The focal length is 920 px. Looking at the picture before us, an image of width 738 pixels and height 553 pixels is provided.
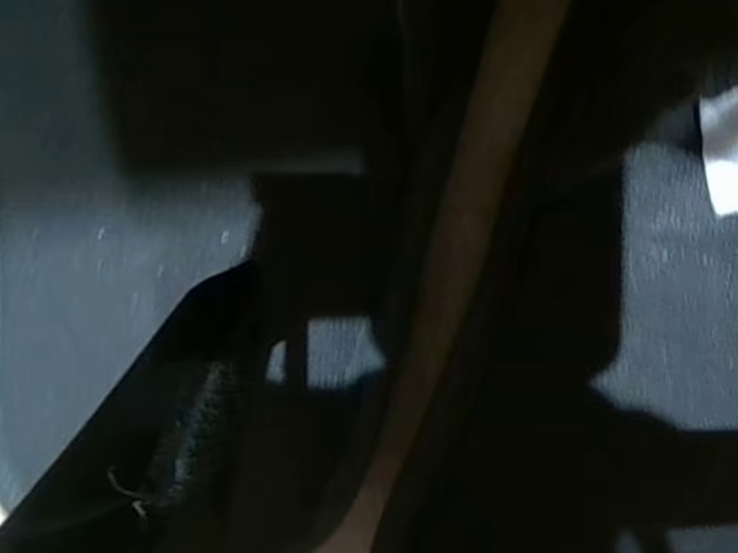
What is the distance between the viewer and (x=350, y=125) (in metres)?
0.163

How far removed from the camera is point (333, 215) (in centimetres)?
16.6

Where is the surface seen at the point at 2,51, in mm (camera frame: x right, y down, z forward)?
(-60, -37, 165)

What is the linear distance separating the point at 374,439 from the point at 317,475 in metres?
0.013

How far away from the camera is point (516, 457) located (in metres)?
0.171

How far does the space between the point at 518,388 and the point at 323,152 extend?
0.181ft

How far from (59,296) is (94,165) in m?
0.024

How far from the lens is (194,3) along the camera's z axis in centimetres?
16.2

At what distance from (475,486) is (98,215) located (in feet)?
0.276

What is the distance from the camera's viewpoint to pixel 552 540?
0.173m

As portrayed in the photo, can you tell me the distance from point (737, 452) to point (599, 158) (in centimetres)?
6.1

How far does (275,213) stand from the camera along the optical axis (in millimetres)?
167

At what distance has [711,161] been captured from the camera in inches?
6.09

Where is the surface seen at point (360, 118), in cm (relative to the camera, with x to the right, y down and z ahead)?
(-0.1, -2.7, 16.3)

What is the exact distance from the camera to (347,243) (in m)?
0.167

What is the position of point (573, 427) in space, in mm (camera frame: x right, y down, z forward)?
(39, 28, 168)

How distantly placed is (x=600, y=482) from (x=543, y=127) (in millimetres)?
67

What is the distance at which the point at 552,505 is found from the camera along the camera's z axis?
6.77 inches
